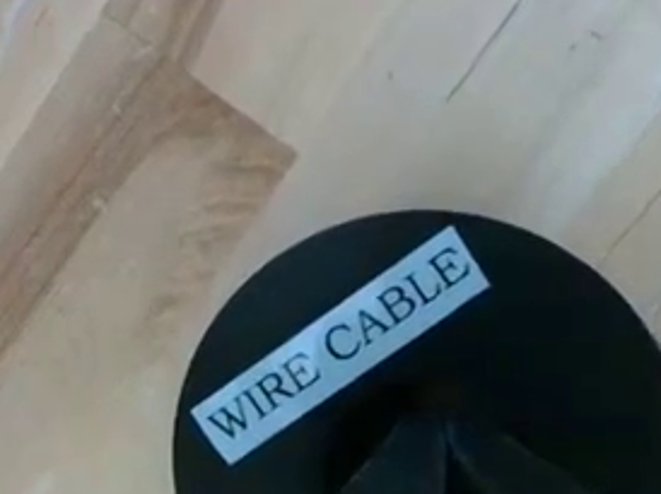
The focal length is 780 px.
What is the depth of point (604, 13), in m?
0.12
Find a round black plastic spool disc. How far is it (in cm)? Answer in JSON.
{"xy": [541, 357], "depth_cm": 10.9}
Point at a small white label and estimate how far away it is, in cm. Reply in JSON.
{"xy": [406, 300], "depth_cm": 11.0}
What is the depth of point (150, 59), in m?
0.13
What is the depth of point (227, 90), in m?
0.13
